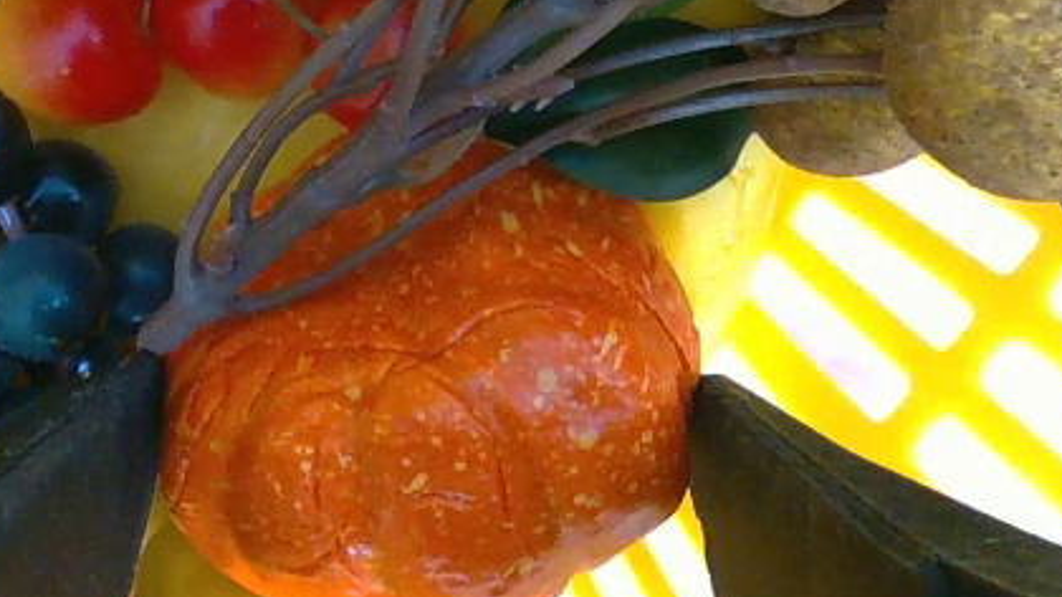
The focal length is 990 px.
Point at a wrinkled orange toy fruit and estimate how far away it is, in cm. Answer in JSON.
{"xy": [426, 406], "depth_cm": 11.5}
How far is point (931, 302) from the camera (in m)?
0.15
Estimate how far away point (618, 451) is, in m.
0.12
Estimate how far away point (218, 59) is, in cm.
14.5
